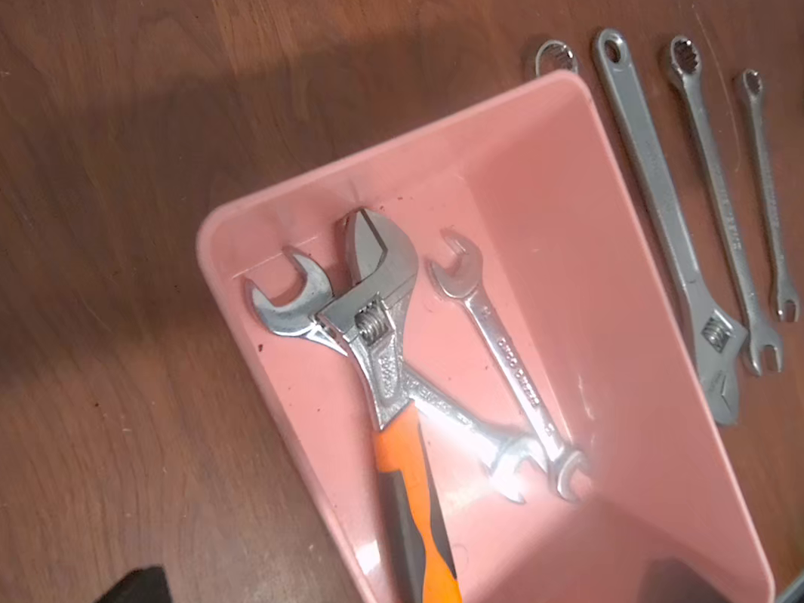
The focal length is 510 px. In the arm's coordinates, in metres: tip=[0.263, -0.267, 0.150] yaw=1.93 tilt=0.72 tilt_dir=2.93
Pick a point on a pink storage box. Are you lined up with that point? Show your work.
Pink storage box: at (509, 173)
Spot straight below the gripper: (329, 493)
Error right in the image ≈ 0.101 m
Error up in the image ≈ 0.117 m
Image right, in the arm's axes = (cos(yaw), sin(yaw)) = (cos(1.93), sin(1.93)) = (-0.352, 0.936)
Image up, in the arm's axes = (-sin(yaw), cos(yaw)) = (-0.936, -0.352)
Move = error right * image right + error up * image up = 0.101 * (-0.352, 0.936) + 0.117 * (-0.936, -0.352) = (-0.145, 0.053) m
New position = tip + move = (0.263, -0.267) + (-0.145, 0.053) = (0.118, -0.214) m
Distance to move = sqrt((-0.145)^2 + 0.053^2) = 0.154 m
Lined up (within 0.02 m)? 0.154 >= 0.02, so no
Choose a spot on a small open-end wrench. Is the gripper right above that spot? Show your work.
Small open-end wrench: at (685, 63)
Spot straight below the gripper: (329, 493)
Error right in the image ≈ 0.266 m
Error up in the image ≈ 0.220 m
Image right, in the arm's axes = (cos(yaw), sin(yaw)) = (cos(1.93), sin(1.93)) = (-0.352, 0.936)
Image up, in the arm's axes = (-sin(yaw), cos(yaw)) = (-0.936, -0.352)
Move = error right * image right + error up * image up = 0.266 * (-0.352, 0.936) + 0.220 * (-0.936, -0.352) = (-0.300, 0.172) m
New position = tip + move = (0.263, -0.267) + (-0.300, 0.172) = (-0.037, -0.095) m
Distance to move = sqrt((-0.300)^2 + 0.172^2) = 0.346 m
Lined up (within 0.02 m)? 0.346 >= 0.02, so no
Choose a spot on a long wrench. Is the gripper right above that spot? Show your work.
Long wrench: at (716, 333)
Spot straight below the gripper: (329, 493)
Error right in the image ≈ 0.286 m
Error up in the image ≈ 0.048 m
Image right, in the arm's axes = (cos(yaw), sin(yaw)) = (cos(1.93), sin(1.93)) = (-0.352, 0.936)
Image up, in the arm's axes = (-sin(yaw), cos(yaw)) = (-0.936, -0.352)
Move = error right * image right + error up * image up = 0.286 * (-0.352, 0.936) + 0.048 * (-0.936, -0.352) = (-0.146, 0.251) m
New position = tip + move = (0.263, -0.267) + (-0.146, 0.251) = (0.117, -0.016) m
Distance to move = sqrt((-0.146)^2 + 0.251^2) = 0.290 m
Lined up (within 0.02 m)? 0.290 >= 0.02, so no
